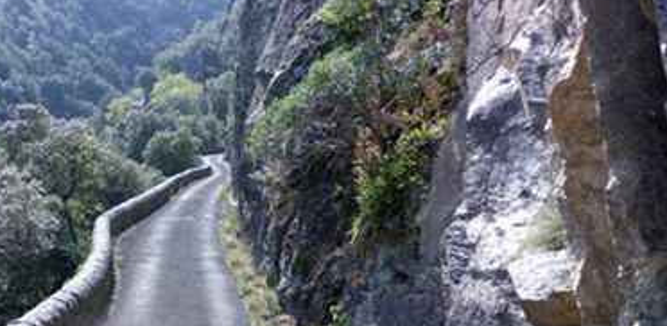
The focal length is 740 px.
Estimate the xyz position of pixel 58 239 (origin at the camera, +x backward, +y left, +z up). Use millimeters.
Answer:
(-22068, 8527, -2359)

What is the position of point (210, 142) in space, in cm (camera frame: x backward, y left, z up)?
(-6491, 1107, 185)

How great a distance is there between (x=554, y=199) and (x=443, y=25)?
5.01 m

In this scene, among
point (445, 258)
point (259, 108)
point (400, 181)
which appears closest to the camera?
point (445, 258)

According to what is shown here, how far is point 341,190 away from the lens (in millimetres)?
11647

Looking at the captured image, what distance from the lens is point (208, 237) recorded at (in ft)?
73.2

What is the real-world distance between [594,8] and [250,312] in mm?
10335

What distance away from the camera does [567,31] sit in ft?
18.8

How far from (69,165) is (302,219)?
17533 mm

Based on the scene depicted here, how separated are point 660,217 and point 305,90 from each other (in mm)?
8324

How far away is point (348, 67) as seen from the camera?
11447 mm

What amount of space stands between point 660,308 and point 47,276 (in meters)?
18.7

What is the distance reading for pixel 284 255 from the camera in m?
13.8

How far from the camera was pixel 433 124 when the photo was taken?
9599mm

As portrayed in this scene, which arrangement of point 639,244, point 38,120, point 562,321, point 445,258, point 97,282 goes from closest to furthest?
point 639,244
point 562,321
point 445,258
point 97,282
point 38,120

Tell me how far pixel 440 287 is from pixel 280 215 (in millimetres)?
6239

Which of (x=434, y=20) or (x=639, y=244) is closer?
(x=639, y=244)

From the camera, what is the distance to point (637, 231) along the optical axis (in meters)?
4.26

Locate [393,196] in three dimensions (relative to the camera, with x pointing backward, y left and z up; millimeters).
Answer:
(-9689, -730, -417)

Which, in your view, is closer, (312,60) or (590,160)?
(590,160)

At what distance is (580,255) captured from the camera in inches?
203

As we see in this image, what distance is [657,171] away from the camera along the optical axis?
4.23 meters
